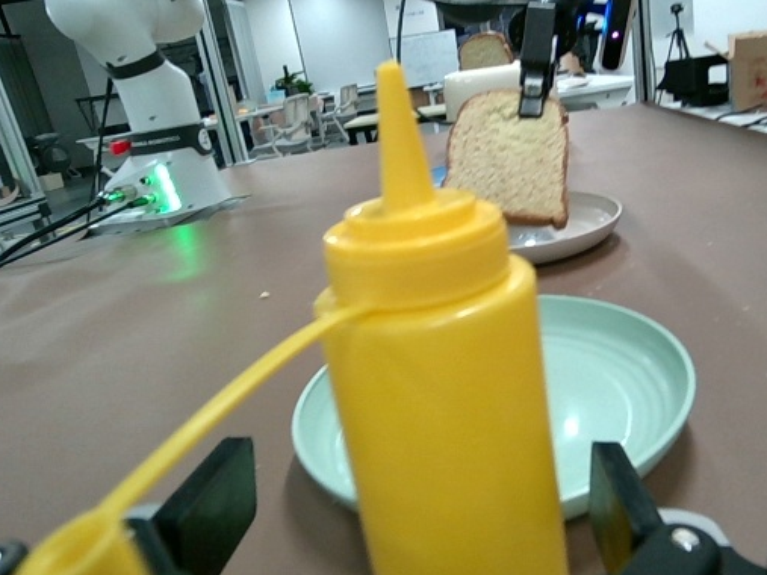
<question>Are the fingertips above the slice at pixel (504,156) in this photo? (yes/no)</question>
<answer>No</answer>
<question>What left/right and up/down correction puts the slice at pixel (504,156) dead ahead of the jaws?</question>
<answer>Right 49 mm, up 94 mm</answer>
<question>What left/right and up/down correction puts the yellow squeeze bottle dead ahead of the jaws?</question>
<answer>Right 5 mm, up 42 mm</answer>
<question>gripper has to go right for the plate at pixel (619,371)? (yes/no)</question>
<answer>Yes</answer>
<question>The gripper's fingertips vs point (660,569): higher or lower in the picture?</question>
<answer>Higher</answer>
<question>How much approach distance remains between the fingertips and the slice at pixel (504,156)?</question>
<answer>386 mm</answer>
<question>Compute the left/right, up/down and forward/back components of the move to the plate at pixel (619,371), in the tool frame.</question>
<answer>Right 94 mm, down 28 mm, forward 148 mm</answer>
